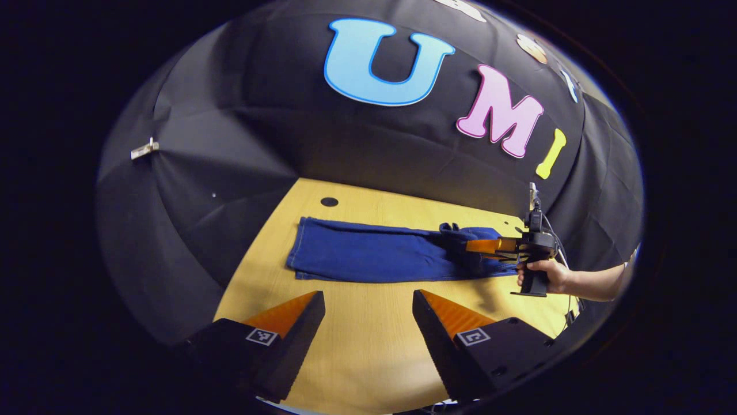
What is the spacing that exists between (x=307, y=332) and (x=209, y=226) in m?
0.620

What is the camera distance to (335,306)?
29.5 cm

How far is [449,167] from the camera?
0.579 metres

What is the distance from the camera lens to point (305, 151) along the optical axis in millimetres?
540

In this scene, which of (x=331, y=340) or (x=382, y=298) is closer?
(x=331, y=340)

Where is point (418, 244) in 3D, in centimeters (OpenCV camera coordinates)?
(14.0, 10.3, 48.3)

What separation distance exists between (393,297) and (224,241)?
516 mm

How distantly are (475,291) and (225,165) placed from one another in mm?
827

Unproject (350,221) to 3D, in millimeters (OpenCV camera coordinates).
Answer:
(-49, 31, 525)

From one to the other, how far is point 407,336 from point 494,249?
11.03 inches

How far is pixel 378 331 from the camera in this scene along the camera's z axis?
0.866ft

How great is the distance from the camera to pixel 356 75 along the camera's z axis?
1.091 ft

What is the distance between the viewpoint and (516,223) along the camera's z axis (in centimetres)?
73.8

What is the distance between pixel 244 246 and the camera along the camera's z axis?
45.0 cm

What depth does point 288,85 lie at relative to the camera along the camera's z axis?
34.0 cm

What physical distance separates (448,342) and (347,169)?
608mm

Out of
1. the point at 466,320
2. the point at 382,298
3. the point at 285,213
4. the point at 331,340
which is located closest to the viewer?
the point at 466,320

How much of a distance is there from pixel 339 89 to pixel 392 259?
495 mm

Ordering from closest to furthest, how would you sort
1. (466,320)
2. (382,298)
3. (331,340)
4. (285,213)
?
(466,320), (331,340), (382,298), (285,213)

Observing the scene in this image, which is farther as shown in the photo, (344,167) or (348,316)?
(344,167)

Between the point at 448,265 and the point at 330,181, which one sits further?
the point at 330,181

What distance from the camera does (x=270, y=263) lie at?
1.127 feet

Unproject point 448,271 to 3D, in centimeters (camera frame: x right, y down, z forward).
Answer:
(20.4, 17.1, 41.2)
